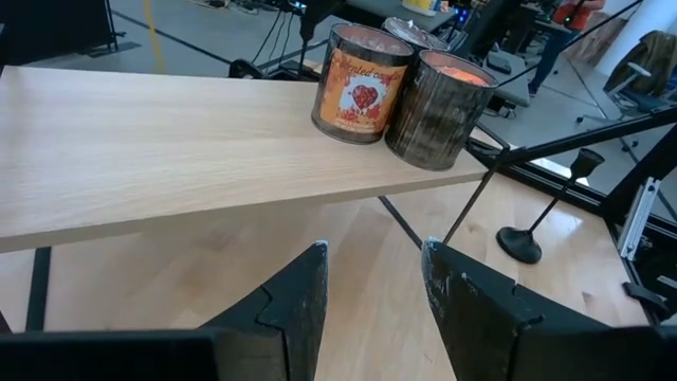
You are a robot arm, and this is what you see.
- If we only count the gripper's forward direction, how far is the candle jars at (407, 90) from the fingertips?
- 22.4 cm
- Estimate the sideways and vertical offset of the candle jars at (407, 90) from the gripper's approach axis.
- right by 4.9 cm, up by 3.8 cm
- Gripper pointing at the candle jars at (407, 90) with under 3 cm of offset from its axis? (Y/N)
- N
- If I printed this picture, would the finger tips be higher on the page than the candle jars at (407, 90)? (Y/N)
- N
